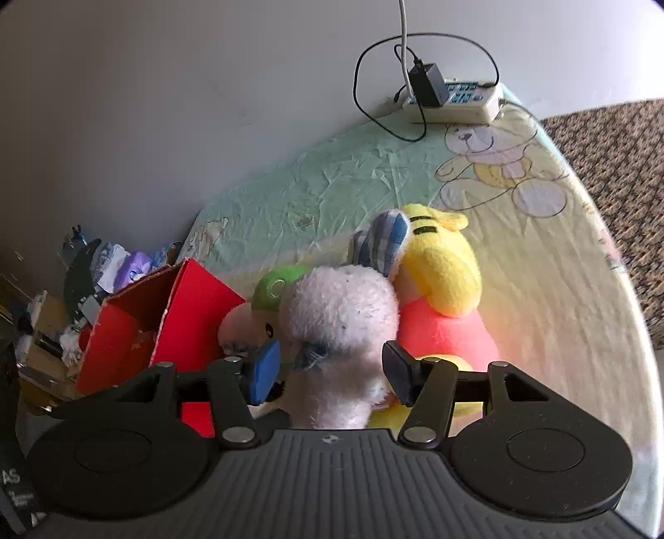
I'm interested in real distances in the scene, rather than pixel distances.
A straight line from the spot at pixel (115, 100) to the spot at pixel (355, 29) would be 539 millimeters long.
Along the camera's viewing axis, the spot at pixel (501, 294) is 257 millimeters out.
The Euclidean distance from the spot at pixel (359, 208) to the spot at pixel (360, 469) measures 400 millimeters.
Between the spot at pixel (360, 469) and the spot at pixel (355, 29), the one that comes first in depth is the spot at pixel (360, 469).
